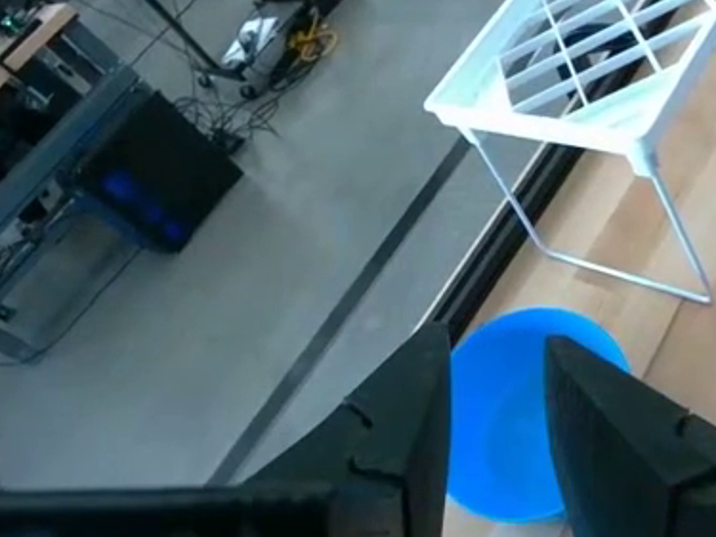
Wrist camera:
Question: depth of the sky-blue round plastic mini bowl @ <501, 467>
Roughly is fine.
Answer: Maybe 36 cm.

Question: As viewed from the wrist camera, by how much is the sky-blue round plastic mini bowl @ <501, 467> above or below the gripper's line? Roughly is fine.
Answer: 19 cm down relative to the gripper axis.

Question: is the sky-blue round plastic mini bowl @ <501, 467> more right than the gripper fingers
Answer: Yes.

